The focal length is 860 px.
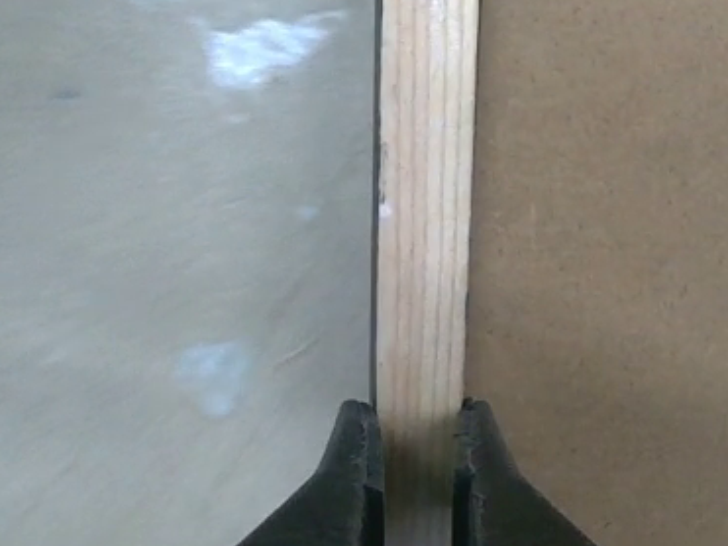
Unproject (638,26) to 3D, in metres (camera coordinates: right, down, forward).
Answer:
(0.055, -0.049, 0.170)

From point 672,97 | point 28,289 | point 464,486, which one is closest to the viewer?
point 464,486

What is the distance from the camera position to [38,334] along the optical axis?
195mm

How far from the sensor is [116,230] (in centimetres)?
18.9

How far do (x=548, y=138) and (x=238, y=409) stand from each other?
0.298 ft

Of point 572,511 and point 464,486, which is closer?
point 464,486

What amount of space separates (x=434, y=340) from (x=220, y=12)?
89mm

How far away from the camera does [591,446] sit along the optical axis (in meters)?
0.181

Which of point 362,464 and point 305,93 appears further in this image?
point 305,93

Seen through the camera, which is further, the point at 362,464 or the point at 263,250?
the point at 263,250

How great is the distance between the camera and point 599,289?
17.7cm

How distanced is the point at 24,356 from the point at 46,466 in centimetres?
2.7

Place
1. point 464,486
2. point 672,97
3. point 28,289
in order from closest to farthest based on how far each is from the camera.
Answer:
point 464,486 → point 672,97 → point 28,289

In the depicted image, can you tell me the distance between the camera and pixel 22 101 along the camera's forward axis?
0.610 feet

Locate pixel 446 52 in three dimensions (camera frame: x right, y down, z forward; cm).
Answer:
(1.2, -3.2, 12.8)

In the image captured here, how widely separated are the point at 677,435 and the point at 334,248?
0.085m

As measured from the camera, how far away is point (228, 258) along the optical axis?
189 mm

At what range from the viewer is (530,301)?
0.582ft

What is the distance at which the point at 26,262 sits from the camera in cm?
19.2

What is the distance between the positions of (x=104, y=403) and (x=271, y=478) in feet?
0.136

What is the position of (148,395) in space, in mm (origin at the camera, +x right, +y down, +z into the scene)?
(-49, 28, 196)

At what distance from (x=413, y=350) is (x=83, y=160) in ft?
0.308

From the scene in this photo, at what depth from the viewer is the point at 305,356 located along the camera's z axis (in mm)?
192
